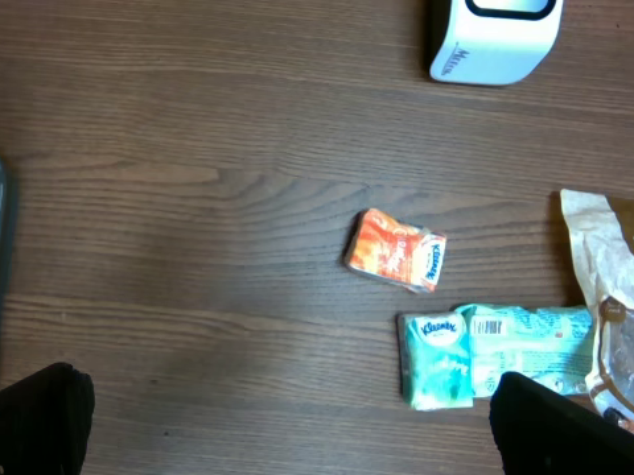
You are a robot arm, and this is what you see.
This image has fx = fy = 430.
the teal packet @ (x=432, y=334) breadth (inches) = 2
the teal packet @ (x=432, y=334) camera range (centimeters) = 35
